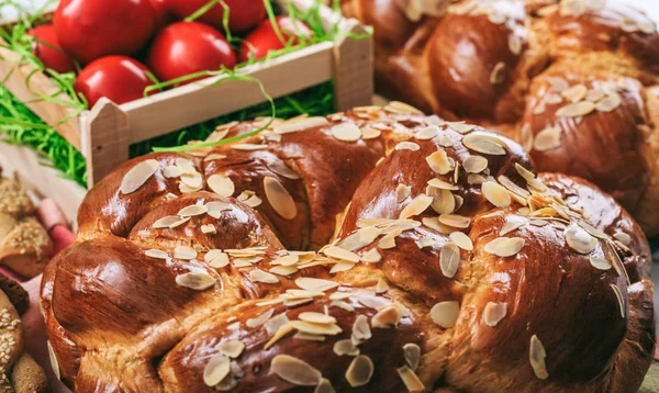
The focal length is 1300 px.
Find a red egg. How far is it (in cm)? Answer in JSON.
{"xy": [189, 51], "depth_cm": 72.5}
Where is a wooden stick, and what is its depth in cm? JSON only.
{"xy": [104, 139], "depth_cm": 68.4}
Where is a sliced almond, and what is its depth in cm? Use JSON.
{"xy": [300, 124], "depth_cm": 63.9}
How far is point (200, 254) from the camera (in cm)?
54.9
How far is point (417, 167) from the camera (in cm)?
57.4
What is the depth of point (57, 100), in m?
0.703
